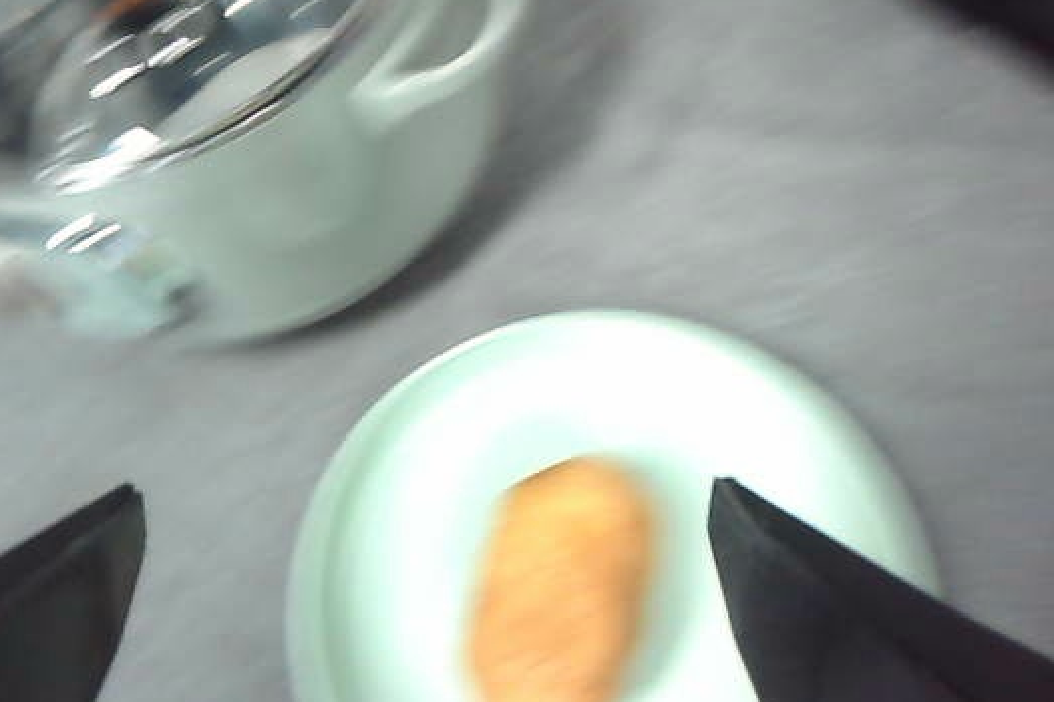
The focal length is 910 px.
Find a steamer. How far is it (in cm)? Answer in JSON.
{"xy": [292, 198], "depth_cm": 31.7}
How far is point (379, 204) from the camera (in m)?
0.341
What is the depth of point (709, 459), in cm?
33.1
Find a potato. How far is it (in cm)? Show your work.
Pixel: (562, 600)
Endpoints: (478, 576), (639, 620)
Apparent span = √((639 − 478)² + (620 − 576)²) = 167 px
Actual span ≈ 5.0 cm
Depth = focal length × actual span / apparent span = 910 × 5.0 / 167 = 27.2 cm
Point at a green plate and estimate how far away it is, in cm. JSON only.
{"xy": [431, 419], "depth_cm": 35.4}
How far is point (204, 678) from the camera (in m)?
0.344
